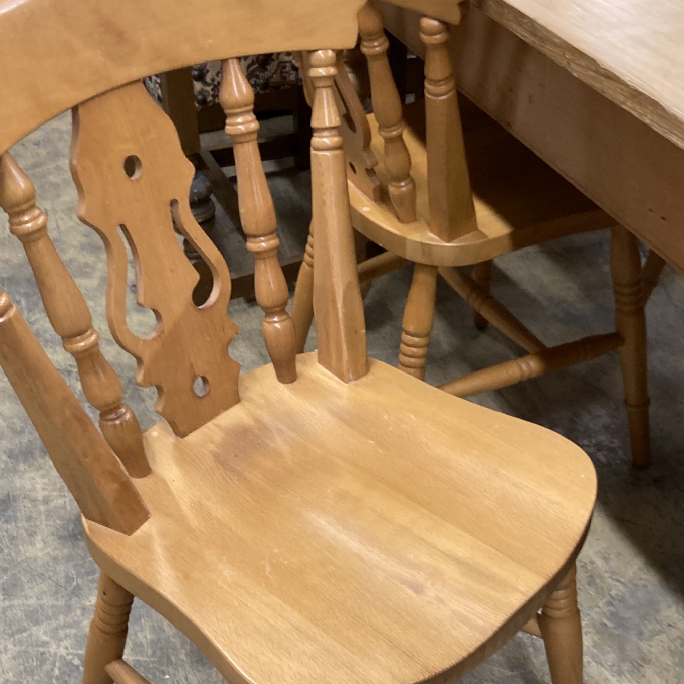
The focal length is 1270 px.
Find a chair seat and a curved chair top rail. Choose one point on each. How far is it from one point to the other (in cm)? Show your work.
Chair seat: at (350, 538), depth ≈ 110.4 cm
Curved chair top rail: at (77, 51), depth ≈ 101.9 cm
Difference in the image plane ≈ 45.4 cm
Depth difference = 110.4 − 101.9 = 8.5 cm
Straight-line distance = √(difference in the image plane² + depth difference²) = √(45.4² + 8.5²) = 46.2 cm
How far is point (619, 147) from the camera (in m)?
1.149
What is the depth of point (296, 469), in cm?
118.0
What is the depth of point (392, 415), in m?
1.228
